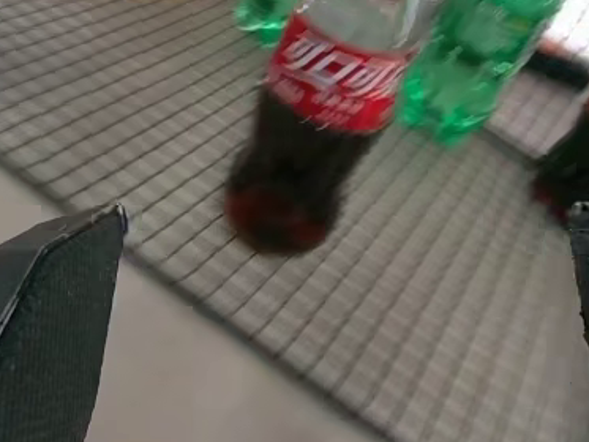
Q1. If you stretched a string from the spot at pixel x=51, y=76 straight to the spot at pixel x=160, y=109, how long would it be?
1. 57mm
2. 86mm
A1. 1. 57mm

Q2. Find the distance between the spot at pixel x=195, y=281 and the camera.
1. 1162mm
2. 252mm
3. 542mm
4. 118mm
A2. 2. 252mm

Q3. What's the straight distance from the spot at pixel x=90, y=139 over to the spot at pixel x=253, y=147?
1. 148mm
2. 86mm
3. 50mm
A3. 2. 86mm

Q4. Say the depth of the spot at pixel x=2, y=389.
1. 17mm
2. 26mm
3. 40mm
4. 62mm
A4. 4. 62mm

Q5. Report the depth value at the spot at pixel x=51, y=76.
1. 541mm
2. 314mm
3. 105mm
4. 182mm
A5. 2. 314mm

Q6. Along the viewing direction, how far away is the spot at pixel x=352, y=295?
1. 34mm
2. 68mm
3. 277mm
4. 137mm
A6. 3. 277mm

